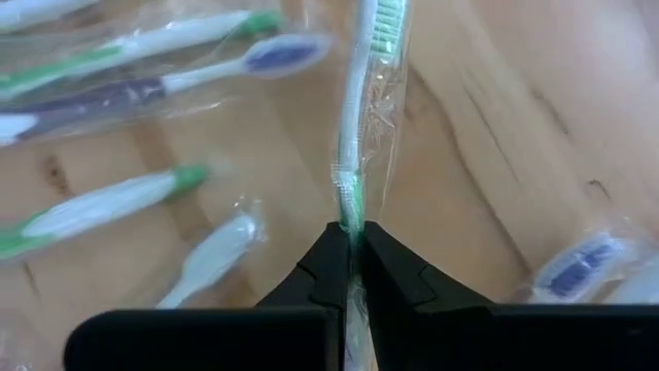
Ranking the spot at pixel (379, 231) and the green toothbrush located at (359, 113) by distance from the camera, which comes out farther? green toothbrush located at (359, 113)
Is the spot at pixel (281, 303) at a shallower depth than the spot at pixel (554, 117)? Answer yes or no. yes
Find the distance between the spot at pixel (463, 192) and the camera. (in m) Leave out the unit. 0.128
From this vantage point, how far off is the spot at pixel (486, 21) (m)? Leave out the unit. 0.130
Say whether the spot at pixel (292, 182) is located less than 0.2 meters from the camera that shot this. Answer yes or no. yes
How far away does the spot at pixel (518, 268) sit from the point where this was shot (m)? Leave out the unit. 0.126
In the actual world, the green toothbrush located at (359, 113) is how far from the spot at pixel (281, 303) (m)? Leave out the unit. 0.080
